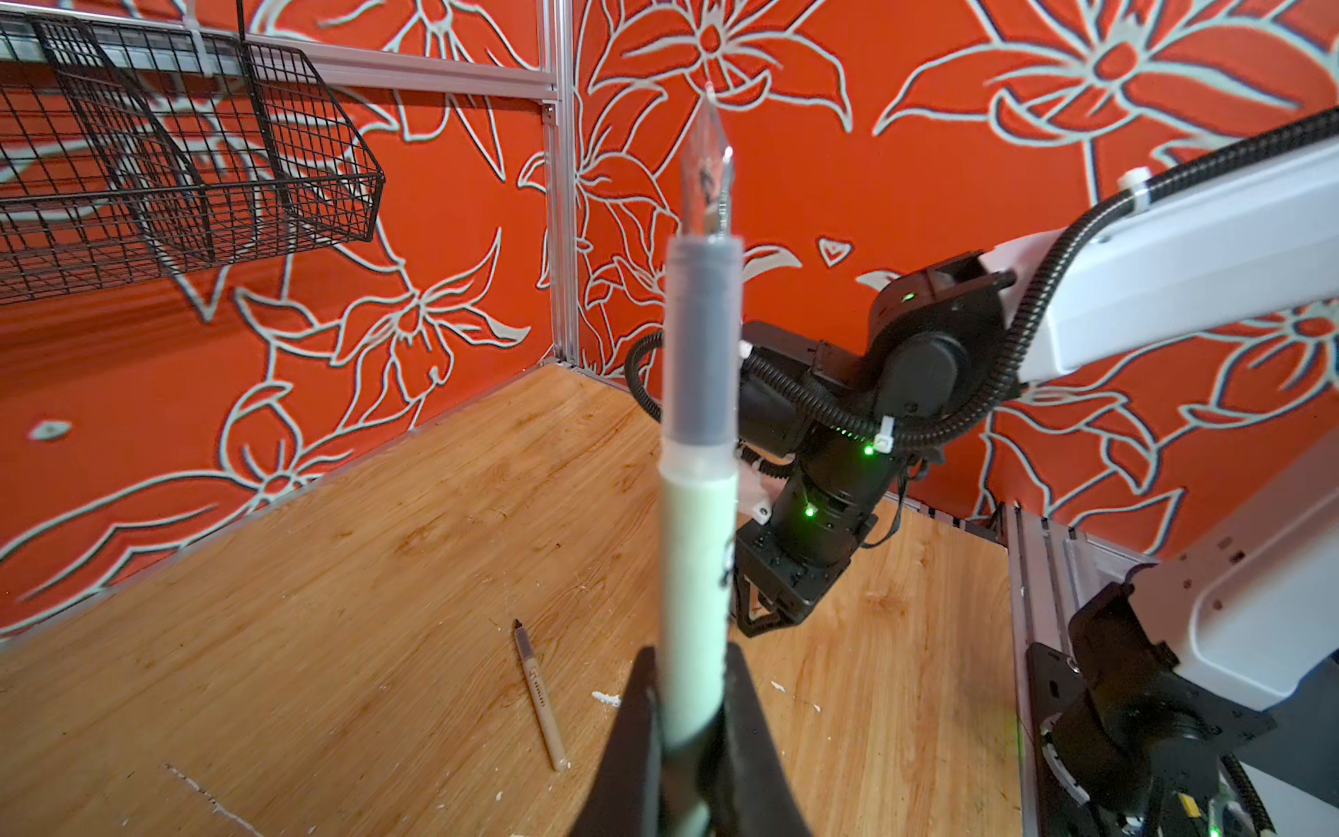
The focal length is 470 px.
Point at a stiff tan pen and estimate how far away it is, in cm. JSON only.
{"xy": [518, 629], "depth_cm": 40.7}
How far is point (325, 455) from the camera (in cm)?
56.9
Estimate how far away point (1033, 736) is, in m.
0.378
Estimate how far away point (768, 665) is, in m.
0.409
